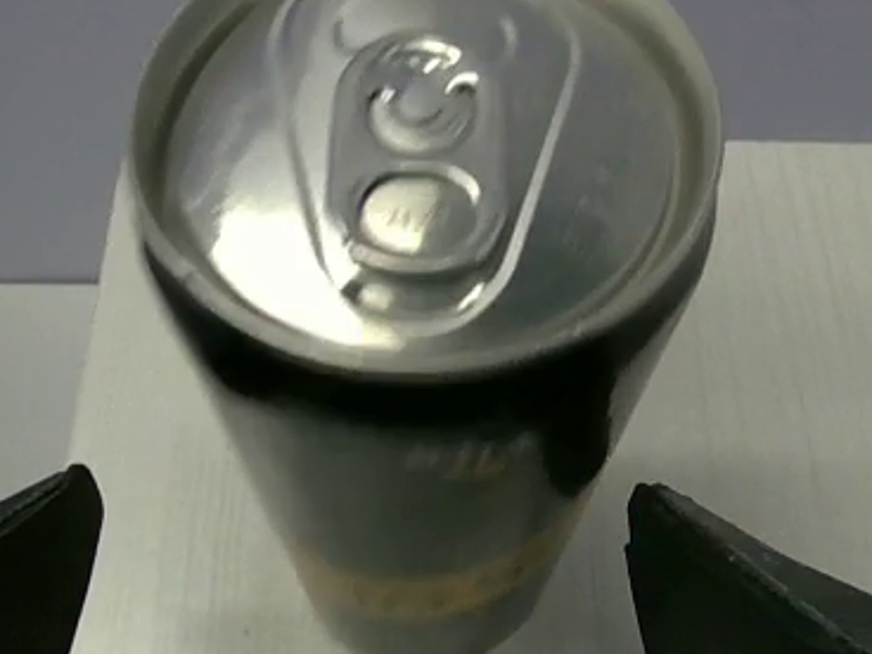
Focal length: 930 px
The gripper needs to line up with the tall black can located at (x=425, y=411); what side-to-side move does that take? Give it in m. 0.009 right
